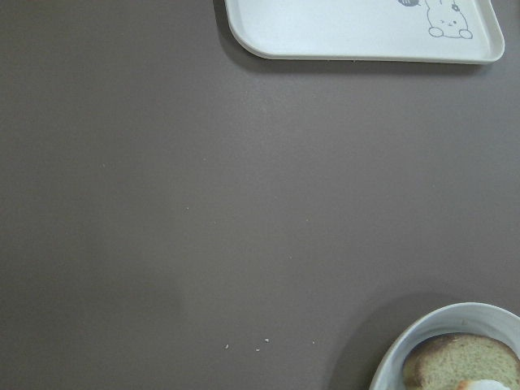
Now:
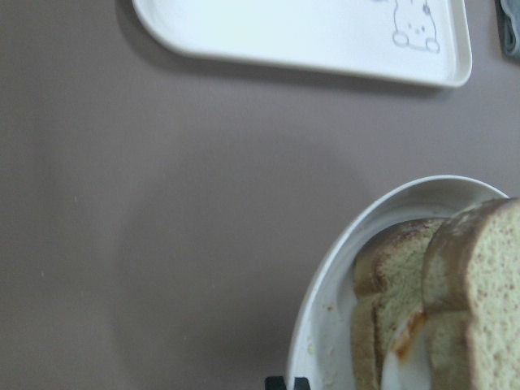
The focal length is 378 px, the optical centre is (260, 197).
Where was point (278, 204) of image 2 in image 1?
[350, 162]
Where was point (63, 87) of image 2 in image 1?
[189, 85]
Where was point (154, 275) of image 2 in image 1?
[262, 213]
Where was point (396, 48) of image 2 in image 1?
[433, 38]
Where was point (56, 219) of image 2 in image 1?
[192, 173]
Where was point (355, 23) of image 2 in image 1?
[394, 23]
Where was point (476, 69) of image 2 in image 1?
[511, 49]
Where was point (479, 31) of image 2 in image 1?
[508, 18]
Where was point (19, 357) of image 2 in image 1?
[175, 269]
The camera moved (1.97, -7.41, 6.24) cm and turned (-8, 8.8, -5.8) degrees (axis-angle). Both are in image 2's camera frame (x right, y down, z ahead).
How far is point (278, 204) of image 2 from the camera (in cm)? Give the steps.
Same point in image 1: (350, 162)
Lens distortion: small
With the camera's turn undone = (350, 162) rotated by (8, -8.8, 5.8) degrees = (297, 116)
Disparity in y = 116 - 204 = -88 px
Pixels from centre = 116 - 197 = -81 px
Depth = (focal length × move down - pixels from centre × move ahead) / disparity = (378 × (-7.41) - (-81) × 6.24) / (-88) = (-2800.98 - (-505.44)) / (-88) = -2295.54 / (-88) = 26.1 cm
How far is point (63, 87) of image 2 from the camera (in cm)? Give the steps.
Same point in image 1: (189, 85)
Lens distortion: small
With the camera's turn undone = (189, 85) rotated by (8, -8.8, 5.8) degrees = (137, 8)
Disparity in y = 8 - 87 = -79 px
Pixels from centre = 8 - 197 = -189 px
Depth = (focal length × move down - pixels from centre × move ahead) / disparity = (378 × (-7.41) - (-189) × 6.24) / (-79) = (-2800.98 - (-1179.36)) / (-79) = -1621.62 / (-79) = 20.5 cm
